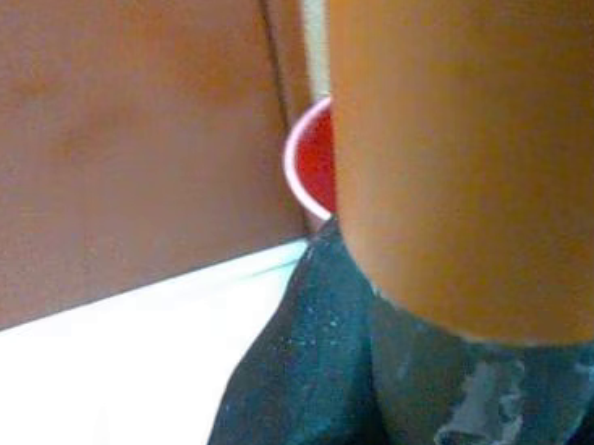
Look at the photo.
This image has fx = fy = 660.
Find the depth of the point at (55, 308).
38.9 inches

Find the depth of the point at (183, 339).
33.6 inches

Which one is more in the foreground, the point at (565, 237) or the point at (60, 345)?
the point at (565, 237)

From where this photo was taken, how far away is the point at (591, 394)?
2.3 inches

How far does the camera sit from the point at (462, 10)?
1.8 inches

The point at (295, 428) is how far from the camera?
2.3 inches

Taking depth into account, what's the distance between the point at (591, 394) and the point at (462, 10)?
1.5 inches

